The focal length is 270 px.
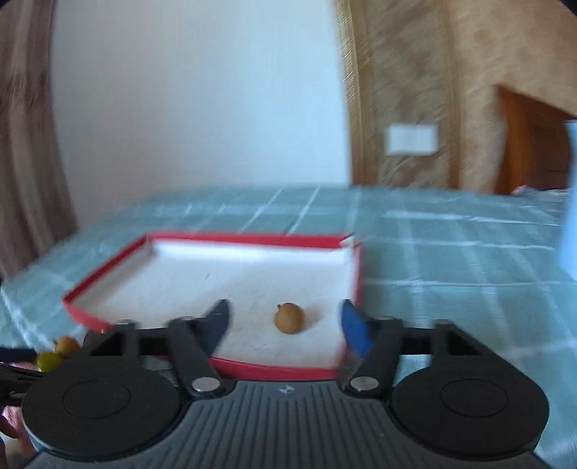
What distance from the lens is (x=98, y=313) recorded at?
0.26 metres

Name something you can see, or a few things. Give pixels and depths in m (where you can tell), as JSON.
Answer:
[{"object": "red tray", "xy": [216, 237], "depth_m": 0.365}, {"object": "small brown fruit", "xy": [289, 318], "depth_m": 0.222}, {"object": "pale jug", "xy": [570, 202]}]

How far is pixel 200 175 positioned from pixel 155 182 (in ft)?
0.62

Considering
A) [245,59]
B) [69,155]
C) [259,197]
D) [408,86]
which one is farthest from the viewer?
[69,155]

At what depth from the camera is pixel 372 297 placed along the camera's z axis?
262 mm

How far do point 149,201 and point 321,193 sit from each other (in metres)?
0.48

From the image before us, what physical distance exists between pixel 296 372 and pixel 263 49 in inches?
36.19

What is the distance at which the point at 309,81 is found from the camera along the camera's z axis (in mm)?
775

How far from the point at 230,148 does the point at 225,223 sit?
49.7 cm

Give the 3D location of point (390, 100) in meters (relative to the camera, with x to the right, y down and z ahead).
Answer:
(0.326, -0.436, 0.717)

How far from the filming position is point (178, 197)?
689mm

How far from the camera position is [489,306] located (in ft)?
0.71

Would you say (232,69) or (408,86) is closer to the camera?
(408,86)

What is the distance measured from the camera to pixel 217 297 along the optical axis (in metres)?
0.28

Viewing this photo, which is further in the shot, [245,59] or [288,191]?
[245,59]

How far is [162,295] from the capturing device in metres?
0.29

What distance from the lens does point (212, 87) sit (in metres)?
0.79

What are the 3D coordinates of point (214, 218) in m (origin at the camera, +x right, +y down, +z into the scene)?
(-0.137, -0.043, 0.509)
